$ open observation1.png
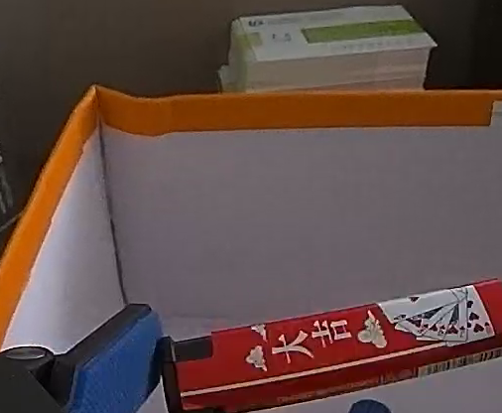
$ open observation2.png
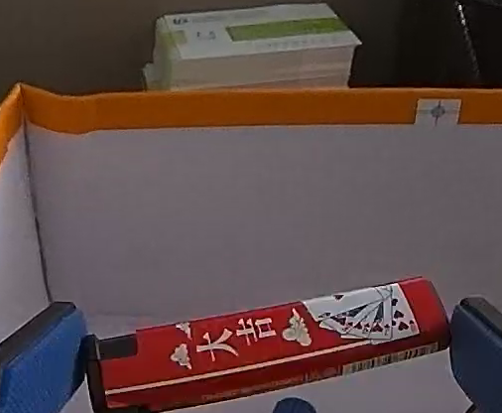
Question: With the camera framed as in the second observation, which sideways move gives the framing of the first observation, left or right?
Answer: Left.

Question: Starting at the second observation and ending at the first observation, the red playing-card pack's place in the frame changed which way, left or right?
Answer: Right.

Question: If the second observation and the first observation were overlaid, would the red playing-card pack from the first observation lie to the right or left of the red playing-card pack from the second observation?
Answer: Right.

